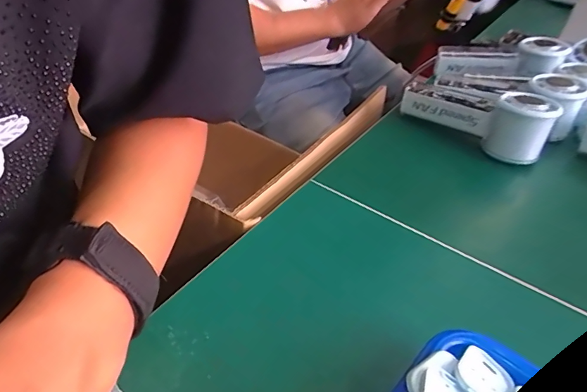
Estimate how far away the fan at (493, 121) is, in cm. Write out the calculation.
Endpoints: (404, 89), (548, 137)
Physical size ≈ 16.9 cm
Apparent size = √((548 − 404)² + (137 − 89)²) = 152 px
Focal length ≈ 440 px
Depth = focal length × physical size ÷ apparent size = 440 × 16.9 ÷ 152 = 48.9 cm
